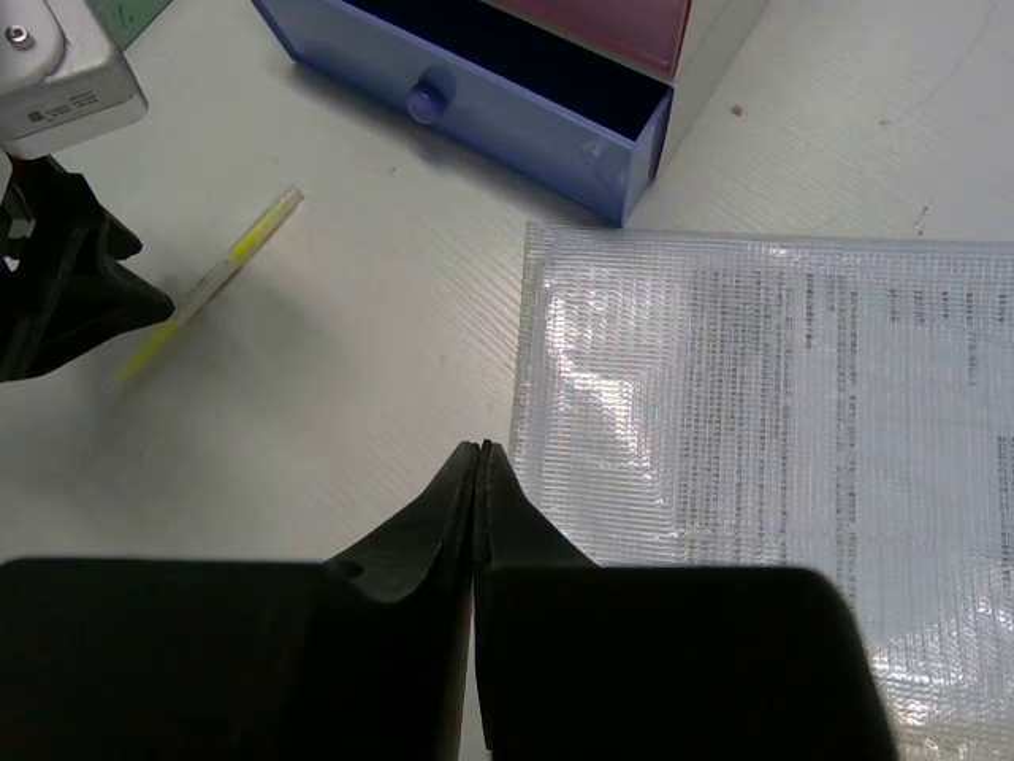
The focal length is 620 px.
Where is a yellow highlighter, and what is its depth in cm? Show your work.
Pixel: (259, 233)
Opposite edges: (120, 383), (300, 190)
Size in the image = √((300 - 120)² + (383 - 190)²) = 264 px
True size ≈ 14.7 cm
Depth = focal length · true size / size in the image = 620 · 14.7 / 264 = 34.5 cm
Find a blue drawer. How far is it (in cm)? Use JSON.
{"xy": [567, 118], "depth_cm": 25.3}
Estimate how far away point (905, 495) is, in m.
0.279
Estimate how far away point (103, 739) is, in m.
0.029
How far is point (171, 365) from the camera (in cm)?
34.1
